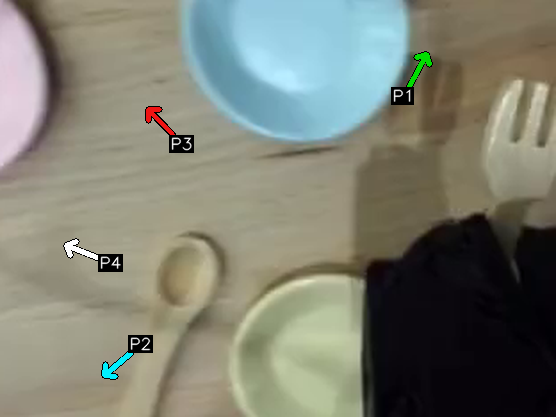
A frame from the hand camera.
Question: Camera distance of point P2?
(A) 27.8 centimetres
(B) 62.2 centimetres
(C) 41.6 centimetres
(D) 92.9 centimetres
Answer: (A)

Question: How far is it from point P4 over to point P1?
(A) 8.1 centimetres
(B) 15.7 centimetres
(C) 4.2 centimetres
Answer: (B)

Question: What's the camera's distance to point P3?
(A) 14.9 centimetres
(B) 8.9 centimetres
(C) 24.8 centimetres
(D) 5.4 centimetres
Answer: (C)

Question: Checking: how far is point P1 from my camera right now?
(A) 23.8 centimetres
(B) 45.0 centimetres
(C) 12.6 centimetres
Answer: (A)

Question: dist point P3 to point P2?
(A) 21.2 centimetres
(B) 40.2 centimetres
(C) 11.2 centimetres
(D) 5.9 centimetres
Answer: (C)

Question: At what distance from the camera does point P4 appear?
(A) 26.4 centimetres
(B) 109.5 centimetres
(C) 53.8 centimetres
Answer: (A)

